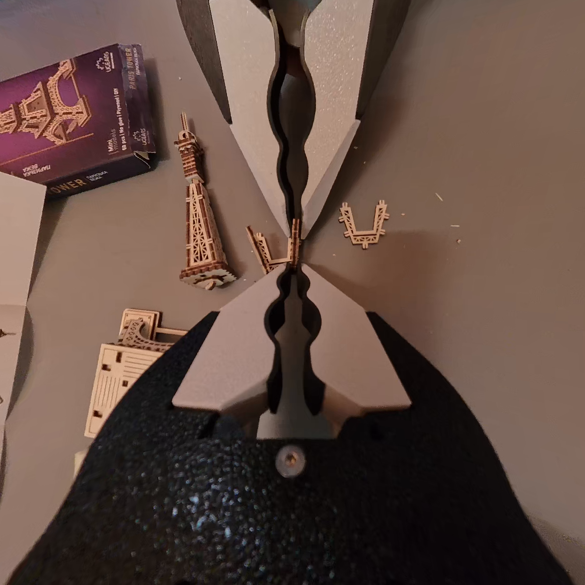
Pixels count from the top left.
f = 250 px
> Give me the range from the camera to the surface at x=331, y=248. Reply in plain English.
It's roughly 0.160 m from the lens.
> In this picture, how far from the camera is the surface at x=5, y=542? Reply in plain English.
0.159 m from the camera.
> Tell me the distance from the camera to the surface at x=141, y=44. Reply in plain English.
It's about 0.195 m away.
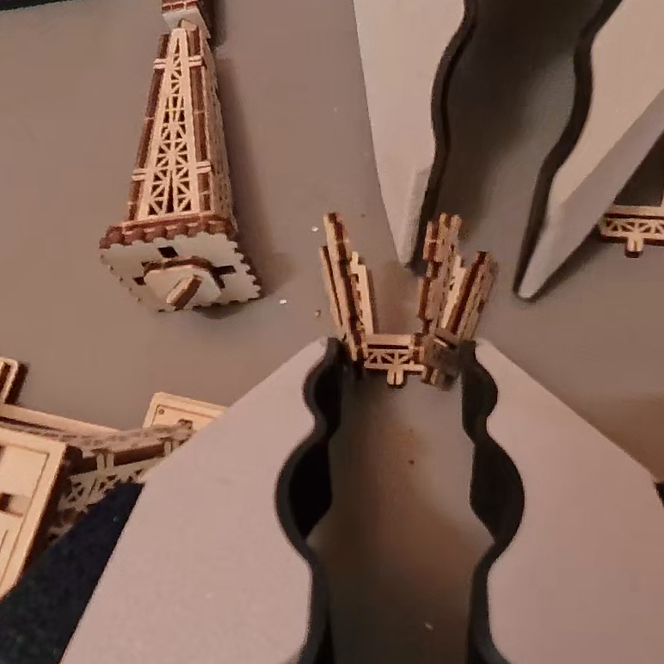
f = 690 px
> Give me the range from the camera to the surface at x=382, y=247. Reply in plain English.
It's roughly 0.166 m from the lens.
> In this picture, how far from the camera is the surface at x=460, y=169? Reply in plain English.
0.170 m from the camera.
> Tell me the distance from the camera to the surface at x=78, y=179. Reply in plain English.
It's about 0.188 m away.
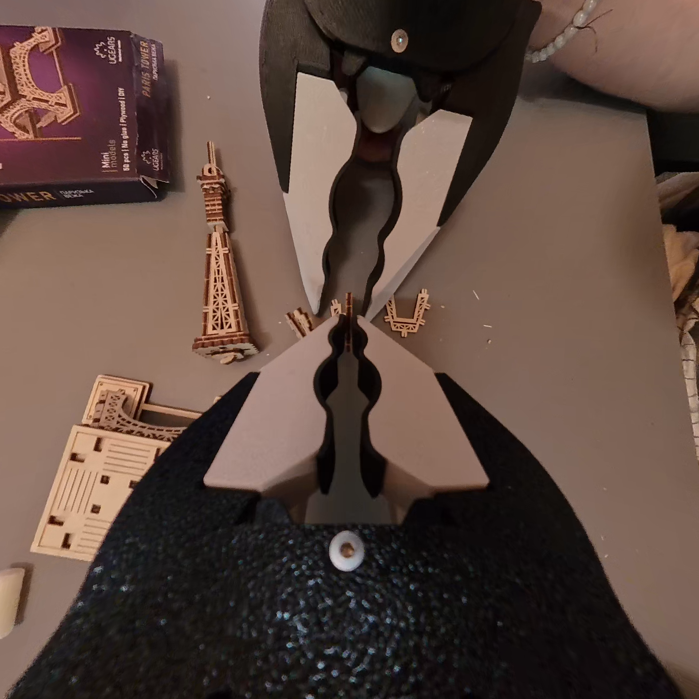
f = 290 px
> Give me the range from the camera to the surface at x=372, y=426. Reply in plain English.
It's roughly 0.078 m from the lens.
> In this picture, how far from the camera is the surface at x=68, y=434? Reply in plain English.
0.147 m from the camera.
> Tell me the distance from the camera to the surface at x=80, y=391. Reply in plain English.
It's about 0.150 m away.
